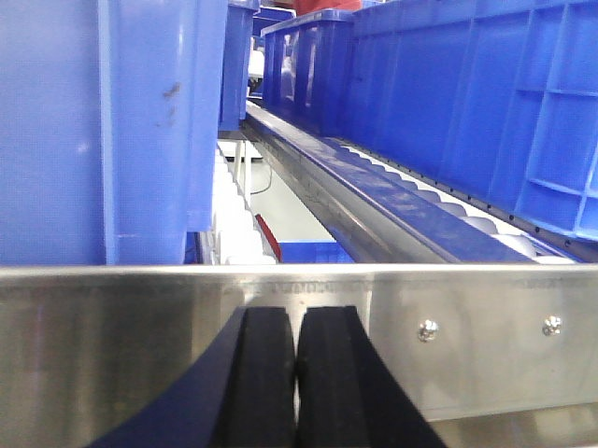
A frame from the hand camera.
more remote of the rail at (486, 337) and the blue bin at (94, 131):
rail
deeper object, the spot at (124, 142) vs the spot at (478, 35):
spot at (478, 35)
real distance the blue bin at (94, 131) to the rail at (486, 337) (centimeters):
18
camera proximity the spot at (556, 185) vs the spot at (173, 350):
spot at (173, 350)
